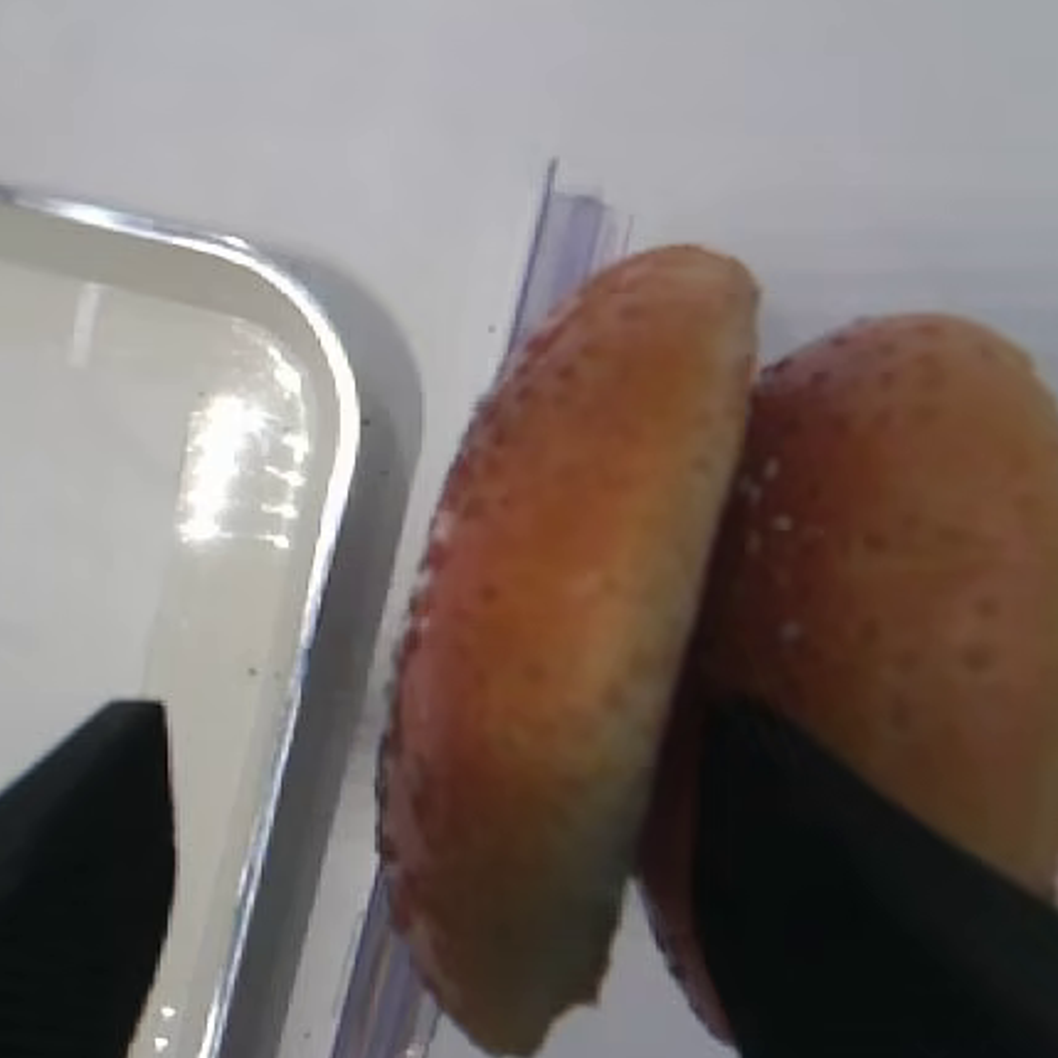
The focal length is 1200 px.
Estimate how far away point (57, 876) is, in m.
0.090
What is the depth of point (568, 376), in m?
0.119
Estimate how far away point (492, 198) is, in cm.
20.8
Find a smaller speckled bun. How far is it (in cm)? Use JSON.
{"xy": [590, 477], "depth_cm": 10.9}
